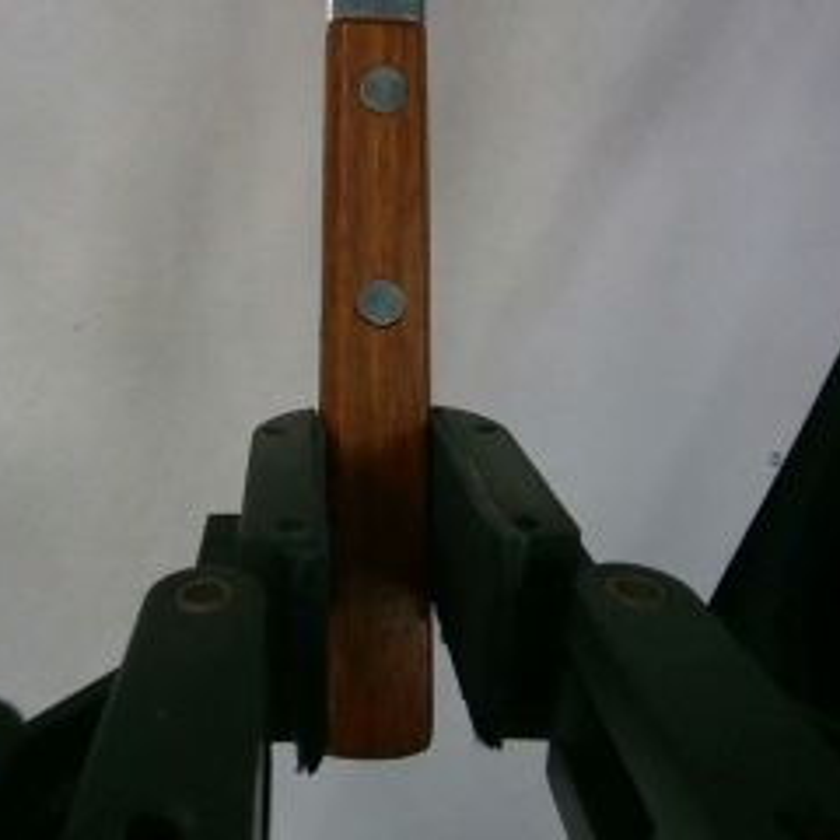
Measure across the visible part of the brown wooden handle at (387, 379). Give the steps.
Real size ≈ 1.2 cm
Edges: (320, 379), (428, 379)
Size in pixels = 428 - 320 = 108 px
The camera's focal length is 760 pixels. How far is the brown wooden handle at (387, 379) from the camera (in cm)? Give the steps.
Depth = focal length * real size / size in pixels = 760 * 1.2 / 108 = 8.4 cm
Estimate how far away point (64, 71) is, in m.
0.155
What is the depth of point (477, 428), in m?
0.090
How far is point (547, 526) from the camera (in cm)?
7.1
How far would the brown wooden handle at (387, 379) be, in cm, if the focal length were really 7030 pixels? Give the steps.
Depth = focal length * real size / size in pixels = 7030 * 1.2 / 108 = 78.1 cm
